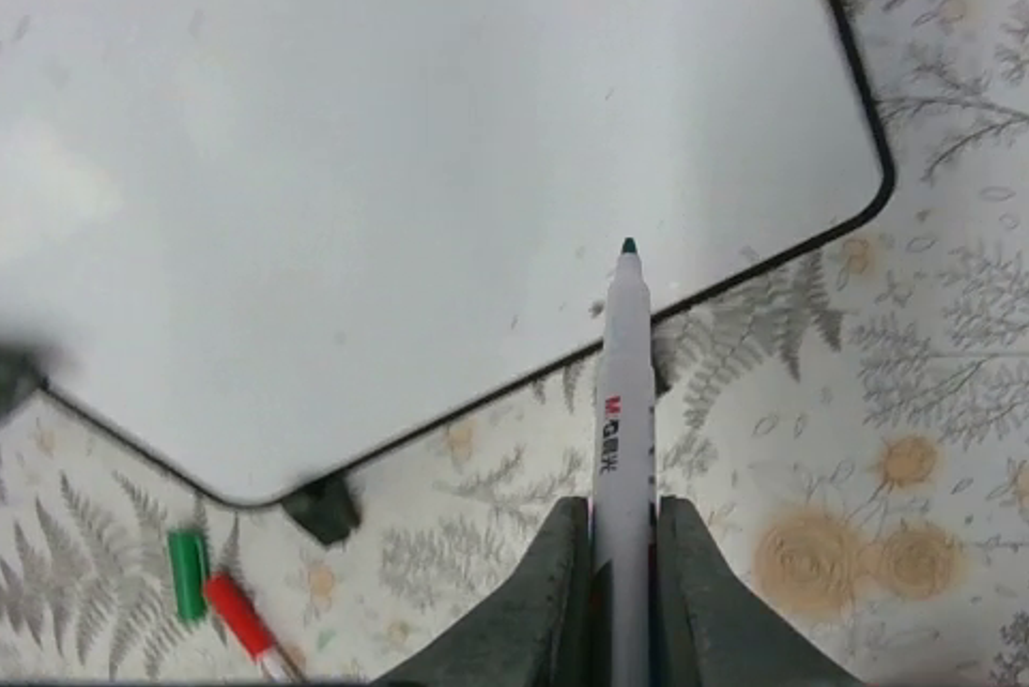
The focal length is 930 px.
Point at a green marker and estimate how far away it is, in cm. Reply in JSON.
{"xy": [185, 540], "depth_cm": 41.7}
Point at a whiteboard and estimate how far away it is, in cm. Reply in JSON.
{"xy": [259, 155], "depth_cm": 27.2}
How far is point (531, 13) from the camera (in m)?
0.256
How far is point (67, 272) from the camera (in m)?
0.289
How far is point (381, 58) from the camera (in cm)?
25.7
